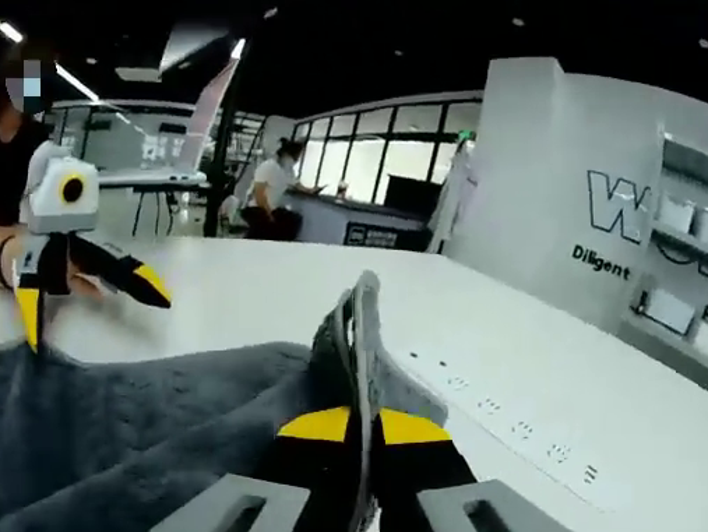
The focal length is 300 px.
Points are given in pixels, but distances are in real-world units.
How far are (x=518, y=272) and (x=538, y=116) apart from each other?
1372mm

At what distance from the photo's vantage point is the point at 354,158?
16.281ft

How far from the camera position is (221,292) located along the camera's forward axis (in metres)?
0.349

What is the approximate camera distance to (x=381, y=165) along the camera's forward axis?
4.391 metres

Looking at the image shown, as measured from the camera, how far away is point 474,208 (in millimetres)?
2408

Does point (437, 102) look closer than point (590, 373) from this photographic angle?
No

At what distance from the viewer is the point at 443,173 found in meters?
3.484

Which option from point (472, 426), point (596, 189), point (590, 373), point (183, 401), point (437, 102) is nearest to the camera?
point (183, 401)

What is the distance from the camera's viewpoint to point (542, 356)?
35.3cm

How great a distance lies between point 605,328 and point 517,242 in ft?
3.396

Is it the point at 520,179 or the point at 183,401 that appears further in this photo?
the point at 520,179

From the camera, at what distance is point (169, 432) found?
0.411 ft

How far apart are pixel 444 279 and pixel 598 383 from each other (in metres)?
0.417

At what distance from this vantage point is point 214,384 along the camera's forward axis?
0.179 meters

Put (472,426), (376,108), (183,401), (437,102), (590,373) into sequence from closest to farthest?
1. (183,401)
2. (472,426)
3. (590,373)
4. (437,102)
5. (376,108)

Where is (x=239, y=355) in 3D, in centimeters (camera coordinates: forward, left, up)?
(22.3, 9.4, -7.3)

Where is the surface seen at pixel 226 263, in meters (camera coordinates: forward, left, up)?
(0.463, 0.212, 0.006)

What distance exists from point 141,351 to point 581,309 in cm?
251.0

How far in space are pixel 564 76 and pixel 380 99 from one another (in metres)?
3.182

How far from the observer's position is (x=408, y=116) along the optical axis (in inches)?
155.48

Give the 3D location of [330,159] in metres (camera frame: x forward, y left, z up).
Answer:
(5.510, 0.463, 2.073)

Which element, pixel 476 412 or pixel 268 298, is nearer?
pixel 476 412

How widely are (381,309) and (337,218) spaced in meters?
1.861
